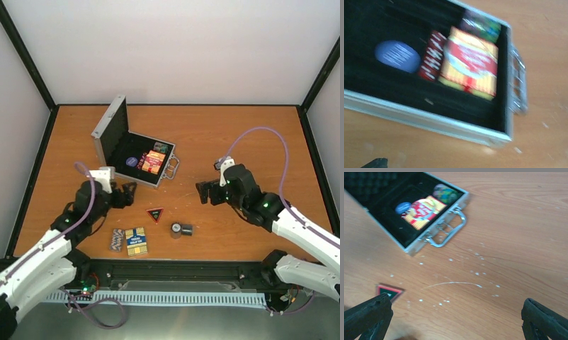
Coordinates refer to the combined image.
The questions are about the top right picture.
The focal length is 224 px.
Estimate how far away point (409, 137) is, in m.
0.23
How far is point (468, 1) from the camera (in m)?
0.41
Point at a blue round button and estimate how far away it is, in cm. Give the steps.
Position in the image: (397, 56)
Endpoints: (376, 47), (419, 63)
Size in the image = √((419 − 376)² + (63 − 47)²) = 46 px
Real size ≈ 5.3 cm
Distance from the camera = focal length × real size ÷ size in the image = 224 × 5.3 ÷ 46 = 25.8 cm
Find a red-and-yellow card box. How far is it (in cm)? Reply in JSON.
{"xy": [470, 62], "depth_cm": 28.1}
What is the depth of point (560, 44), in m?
0.47
